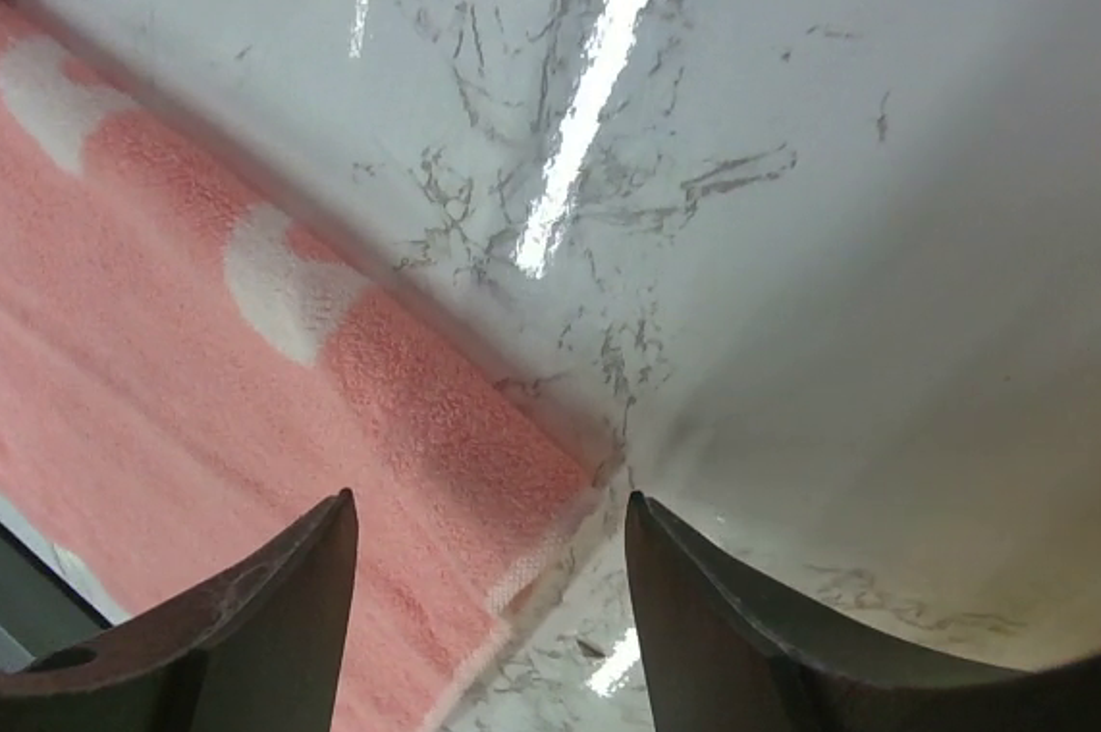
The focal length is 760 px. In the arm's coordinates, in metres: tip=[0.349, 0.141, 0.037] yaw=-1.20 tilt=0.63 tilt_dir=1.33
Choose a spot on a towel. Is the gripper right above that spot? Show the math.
Towel: pixel (189, 372)
Where the gripper would land: (511, 494)
Error right in the image ≈ -0.113 m
Error up in the image ≈ -0.006 m (measured parallel to the ground, though from here the point appears above the landing spot)
Image right, in the arm's axes = (cos(yaw), sin(yaw)) = (cos(-1.20), sin(-1.20)) = (0.362, -0.932)
Image up, in the arm's axes = (-sin(yaw), cos(yaw)) = (0.932, 0.362)
Move = error right × image right + error up × image up = -0.113 × (0.362, -0.932) + (-0.006) × (0.932, 0.362) = (-0.046, 0.103) m
Target = tip + move = (0.349, 0.141) + (-0.046, 0.103) = (0.303, 0.244) m
Distance to move = √((-0.046)² + 0.103²) = 0.113 m
Lined up (within 0.02 m)? 0.113 ≥ 0.02, so no
